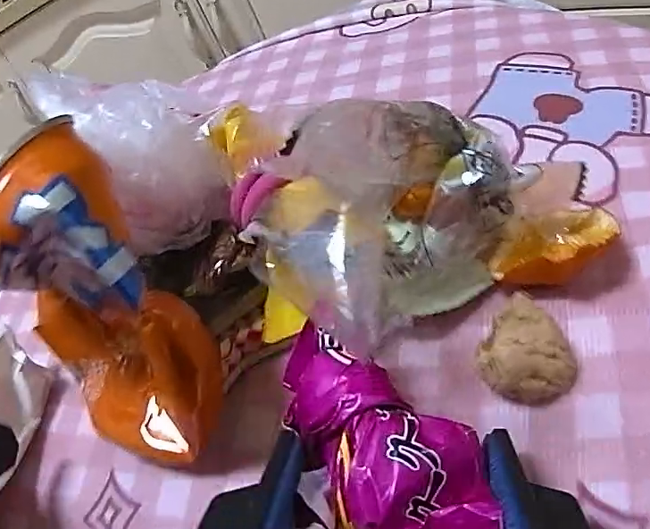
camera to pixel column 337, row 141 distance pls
0.136 metres.
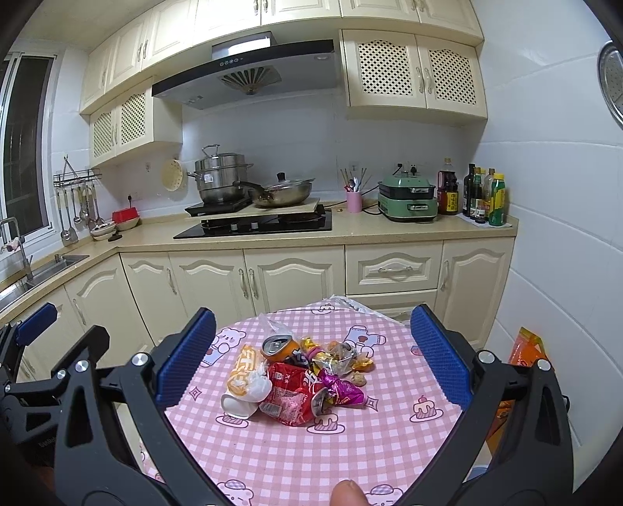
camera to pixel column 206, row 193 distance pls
1.133 metres.
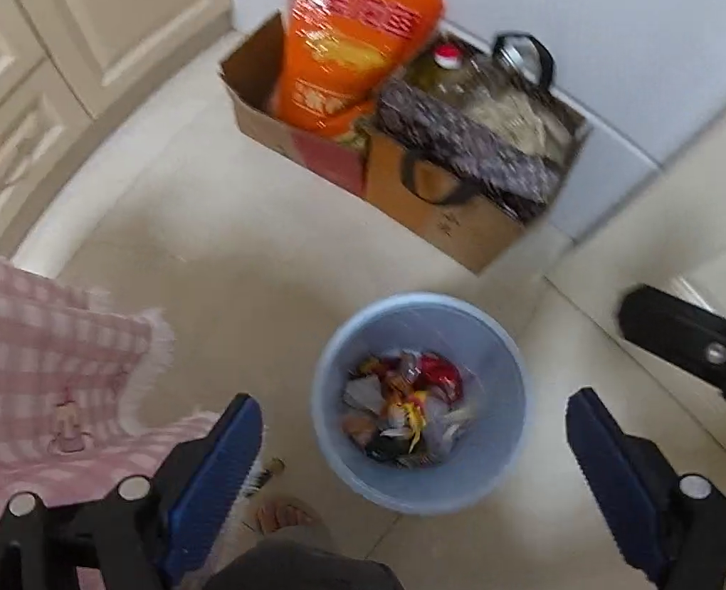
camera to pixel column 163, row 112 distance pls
0.856 metres.
